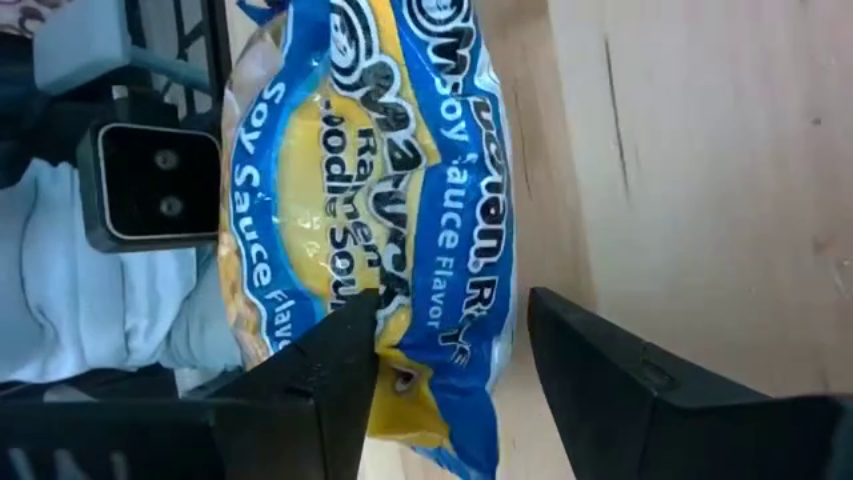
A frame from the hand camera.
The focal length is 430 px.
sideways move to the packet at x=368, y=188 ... left: 2.3 cm
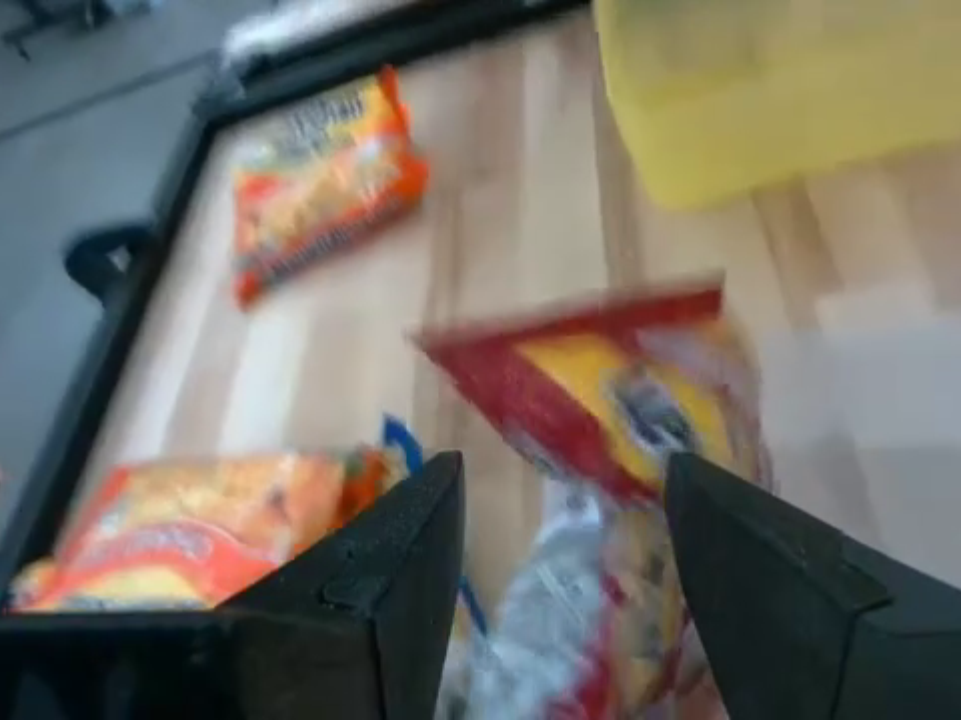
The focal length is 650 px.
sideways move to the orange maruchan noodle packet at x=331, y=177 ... left: 12.1 cm
